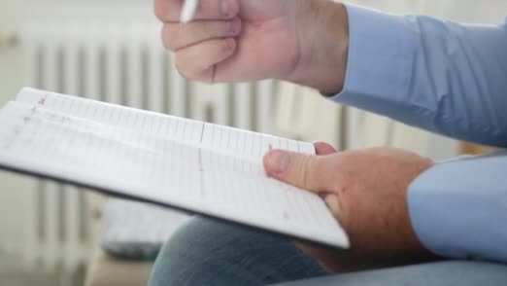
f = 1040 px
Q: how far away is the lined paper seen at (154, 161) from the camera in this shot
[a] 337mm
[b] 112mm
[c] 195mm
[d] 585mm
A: [d] 585mm
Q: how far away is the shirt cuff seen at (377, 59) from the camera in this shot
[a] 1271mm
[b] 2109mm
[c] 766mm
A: [c] 766mm
